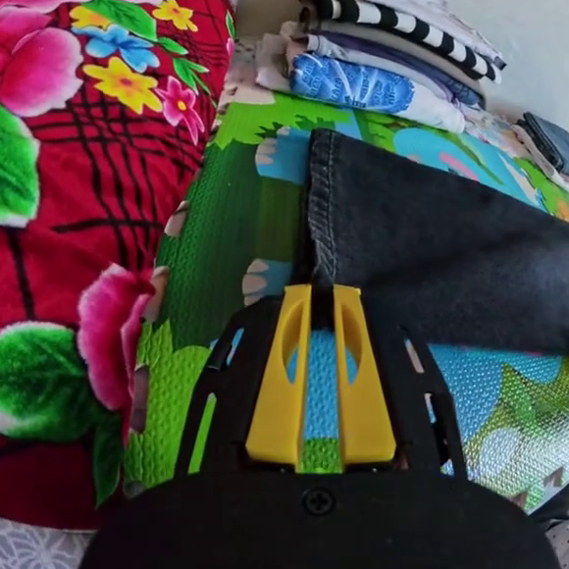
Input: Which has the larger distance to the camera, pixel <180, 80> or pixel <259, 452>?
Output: The more distant is pixel <180, 80>.
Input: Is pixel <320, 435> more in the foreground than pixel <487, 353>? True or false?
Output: True
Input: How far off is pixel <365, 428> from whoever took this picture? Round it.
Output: It's about 0.06 metres away.
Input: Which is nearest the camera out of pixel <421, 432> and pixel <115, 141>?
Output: Pixel <421, 432>, I think.
